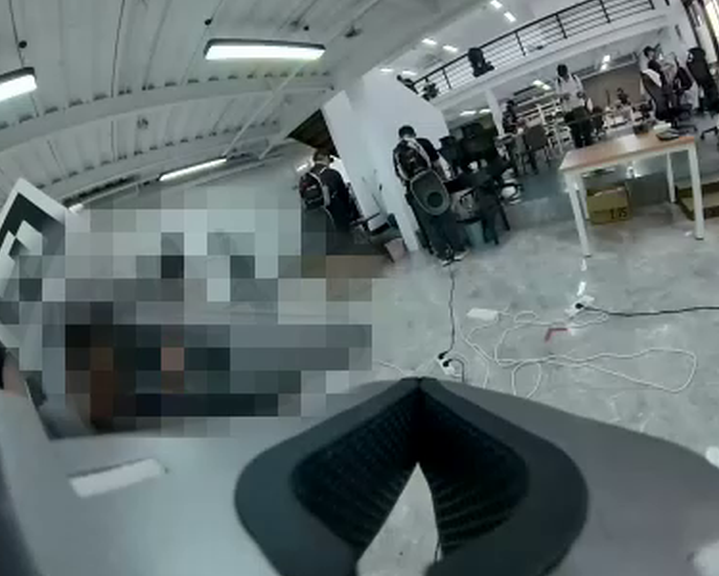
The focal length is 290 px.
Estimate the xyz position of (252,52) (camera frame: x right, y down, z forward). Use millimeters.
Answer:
(-969, -1805, 1858)

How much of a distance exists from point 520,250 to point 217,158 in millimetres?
4774

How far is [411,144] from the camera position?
2.553 m

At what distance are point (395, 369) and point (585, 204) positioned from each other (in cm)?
230.8

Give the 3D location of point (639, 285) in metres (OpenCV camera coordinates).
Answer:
(1.699, 0.061, 1.273)

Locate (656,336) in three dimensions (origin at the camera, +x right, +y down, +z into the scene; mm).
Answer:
(1416, 321, 968)

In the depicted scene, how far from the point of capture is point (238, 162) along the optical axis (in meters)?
4.789

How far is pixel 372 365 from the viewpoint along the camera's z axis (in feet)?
6.907

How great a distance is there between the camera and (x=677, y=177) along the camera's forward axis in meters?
1.558

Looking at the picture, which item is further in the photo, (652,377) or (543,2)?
(543,2)

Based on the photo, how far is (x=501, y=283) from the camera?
2.201 m

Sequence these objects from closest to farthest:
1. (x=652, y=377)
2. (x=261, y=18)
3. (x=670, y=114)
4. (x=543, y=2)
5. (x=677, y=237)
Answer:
(x=652, y=377) < (x=677, y=237) < (x=261, y=18) < (x=670, y=114) < (x=543, y=2)

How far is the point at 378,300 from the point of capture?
307.9 cm

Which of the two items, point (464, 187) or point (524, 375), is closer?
point (524, 375)

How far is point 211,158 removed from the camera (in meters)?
4.384

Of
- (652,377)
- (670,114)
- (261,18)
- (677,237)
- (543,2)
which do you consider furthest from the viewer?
(543,2)

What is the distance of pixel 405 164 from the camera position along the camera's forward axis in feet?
8.733

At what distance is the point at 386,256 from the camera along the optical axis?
4.375 meters

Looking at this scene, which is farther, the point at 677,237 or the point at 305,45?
the point at 305,45

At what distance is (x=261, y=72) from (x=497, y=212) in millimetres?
3293

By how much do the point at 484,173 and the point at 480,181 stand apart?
121 millimetres

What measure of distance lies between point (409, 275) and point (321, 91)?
2950 millimetres

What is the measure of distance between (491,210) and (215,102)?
11.929 feet
